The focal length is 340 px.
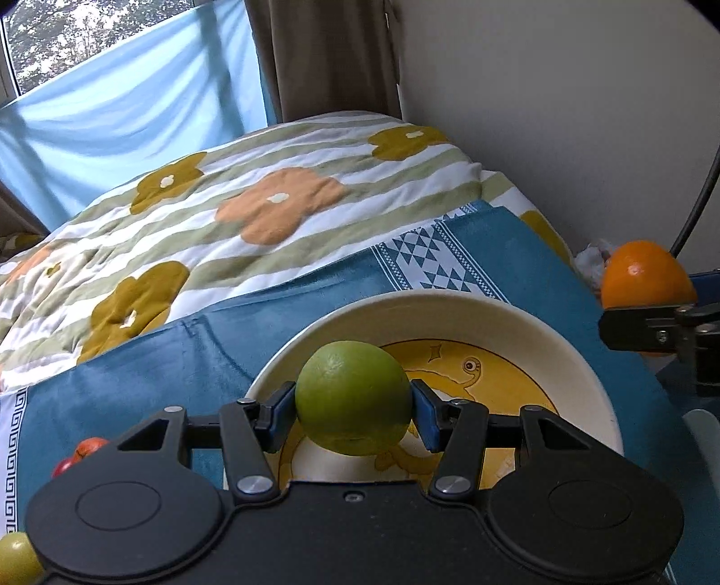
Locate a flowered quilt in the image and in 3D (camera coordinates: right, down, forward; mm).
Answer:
(270, 203), at (-186, -240, 700)

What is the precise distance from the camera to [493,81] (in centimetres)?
70.5

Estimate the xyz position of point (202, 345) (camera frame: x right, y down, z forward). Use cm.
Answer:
(-11.6, 2.5, 23.7)

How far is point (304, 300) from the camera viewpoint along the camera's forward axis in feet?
0.84

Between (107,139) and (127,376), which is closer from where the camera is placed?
(127,376)

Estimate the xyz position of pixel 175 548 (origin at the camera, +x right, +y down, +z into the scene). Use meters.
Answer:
(-0.029, 0.039, 0.039)

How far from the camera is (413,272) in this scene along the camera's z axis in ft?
0.86

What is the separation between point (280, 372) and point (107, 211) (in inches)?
42.68

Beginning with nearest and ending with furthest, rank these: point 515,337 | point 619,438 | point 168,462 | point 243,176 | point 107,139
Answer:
point 168,462 → point 619,438 → point 515,337 → point 243,176 → point 107,139

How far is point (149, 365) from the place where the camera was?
0.23 m

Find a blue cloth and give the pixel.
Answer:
(180,351)

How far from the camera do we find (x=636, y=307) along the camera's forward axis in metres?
0.10

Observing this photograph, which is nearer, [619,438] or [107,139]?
[619,438]

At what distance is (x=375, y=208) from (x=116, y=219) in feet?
2.59

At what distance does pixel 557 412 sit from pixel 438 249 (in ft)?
0.53

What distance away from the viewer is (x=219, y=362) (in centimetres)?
22.6

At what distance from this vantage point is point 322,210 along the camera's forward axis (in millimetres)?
672

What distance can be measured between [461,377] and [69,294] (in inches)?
35.83

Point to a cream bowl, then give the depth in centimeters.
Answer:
(450, 311), 20.0 centimeters

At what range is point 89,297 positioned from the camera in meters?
0.61
